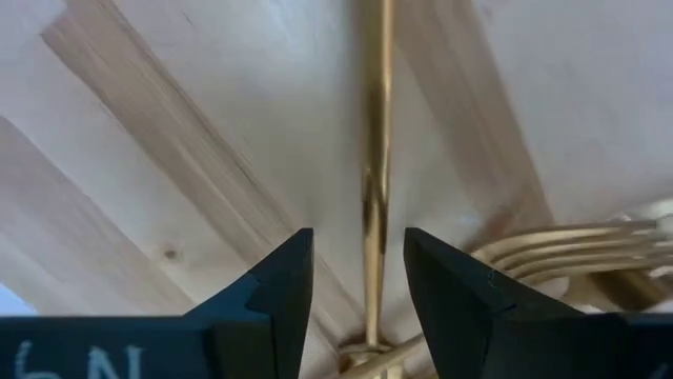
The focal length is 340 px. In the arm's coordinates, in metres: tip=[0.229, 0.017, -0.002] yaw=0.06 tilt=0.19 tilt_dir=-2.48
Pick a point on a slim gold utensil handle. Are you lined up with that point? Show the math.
Slim gold utensil handle: pixel (375, 158)
Where the gripper would land: (368, 239)
Error right in the picture ≈ 0.001 m
Error up in the picture ≈ 0.028 m
Picture right, in the arm's axes = (cos(yaw), sin(yaw)) = (cos(0.06), sin(0.06)) = (0.998, 0.060)
Picture up, in the arm's axes = (-sin(yaw), cos(yaw)) = (-0.060, 0.998)
Move = error right × picture right + error up × picture up = 0.001 × (0.998, 0.060) + 0.028 × (-0.060, 0.998) = (-0.001, 0.028) m
Target = tip + move = (0.229, 0.017) + (-0.001, 0.028) = (0.228, 0.045) m
Distance to move = √((-0.001)² + 0.028²) = 0.028 m
Lined up (within 0.02 m)? 0.028 ≥ 0.02, so no
